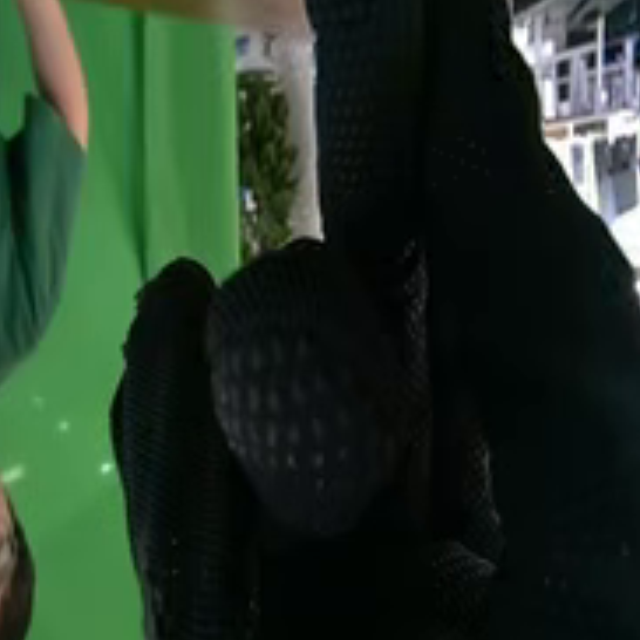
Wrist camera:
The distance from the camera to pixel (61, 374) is 106.4cm.
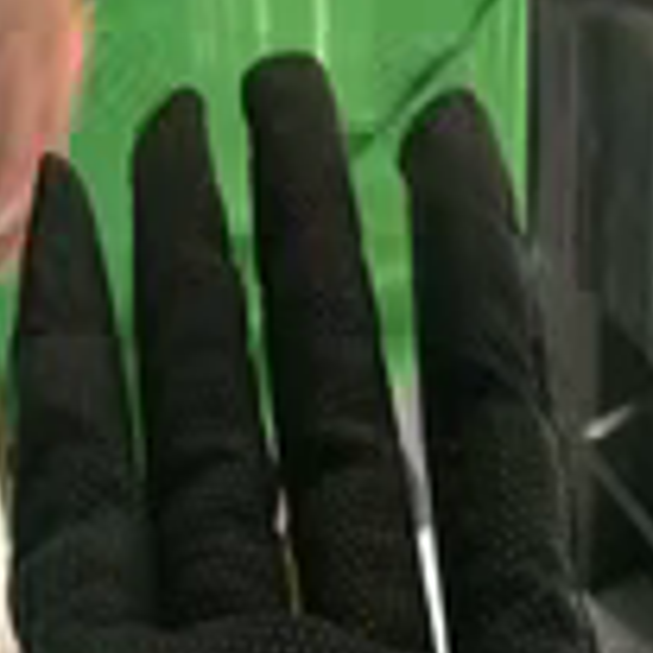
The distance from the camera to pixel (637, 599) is 332.7cm.
